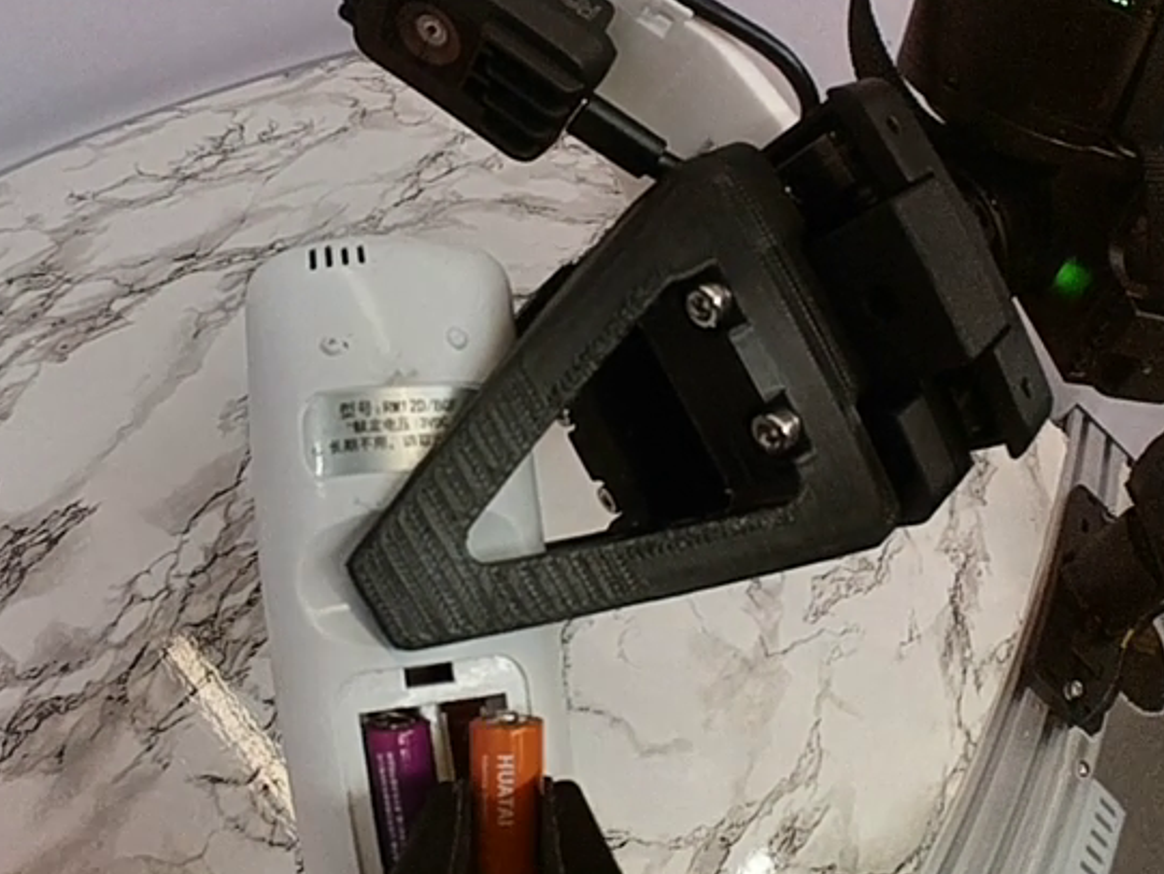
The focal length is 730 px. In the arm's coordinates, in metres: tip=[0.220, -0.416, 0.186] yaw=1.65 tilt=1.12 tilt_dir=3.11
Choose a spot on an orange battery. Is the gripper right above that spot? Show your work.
Orange battery: pixel (506, 771)
Going straight down, the gripper lands at: (507, 812)
Error right in the image ≈ -0.002 m
Error up in the image ≈ 0.004 m
Image right, in the arm's axes = (cos(yaw), sin(yaw)) = (cos(1.65), sin(1.65)) = (-0.079, 0.997)
Image up, in the arm's axes = (-sin(yaw), cos(yaw)) = (-0.997, -0.079)
Move = error right · image right + error up · image up = -0.002 · (-0.079, 0.997) + 0.004 · (-0.997, -0.079) = (-0.004, -0.002) m
New position = tip + move = (0.220, -0.416) + (-0.004, -0.002) = (0.216, -0.418) m
Length of the move = √((-0.004)² + (-0.002)²) = 0.004 m
Lined up (within 0.02 m)? 0.004 < 0.02, so yes
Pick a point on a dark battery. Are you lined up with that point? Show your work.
Dark battery: pixel (394, 786)
Going straight down, the gripper lands at: (507, 812)
Error right in the image ≈ -0.016 m
Error up in the image ≈ 0.003 m
Image right, in the arm's axes = (cos(yaw), sin(yaw)) = (cos(1.65), sin(1.65)) = (-0.079, 0.997)
Image up, in the arm's axes = (-sin(yaw), cos(yaw)) = (-0.997, -0.079)
Move = error right · image right + error up · image up = -0.016 · (-0.079, 0.997) + 0.003 · (-0.997, -0.079) = (-0.002, -0.016) m
New position = tip + move = (0.220, -0.416) + (-0.002, -0.016) = (0.218, -0.432) m
Length of the move = √((-0.002)² + (-0.016)²) = 0.016 m
Lined up (within 0.02 m)? 0.016 < 0.02, so yes
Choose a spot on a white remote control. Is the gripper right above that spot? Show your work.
White remote control: pixel (362, 468)
Going straight down, the gripper lands at: (507, 812)
Error right in the image ≈ -0.024 m
Error up in the image ≈ 0.042 m
Image right, in the arm's axes = (cos(yaw), sin(yaw)) = (cos(1.65), sin(1.65)) = (-0.079, 0.997)
Image up, in the arm's axes = (-sin(yaw), cos(yaw)) = (-0.997, -0.079)
Move = error right · image right + error up · image up = -0.024 · (-0.079, 0.997) + 0.042 · (-0.997, -0.079) = (-0.040, -0.027) m
New position = tip + move = (0.220, -0.416) + (-0.040, -0.027) = (0.180, -0.443) m
Length of the move = √((-0.040)² + (-0.027)²) = 0.048 m
Lined up (within 0.02 m)? 0.048 ≥ 0.02, so no
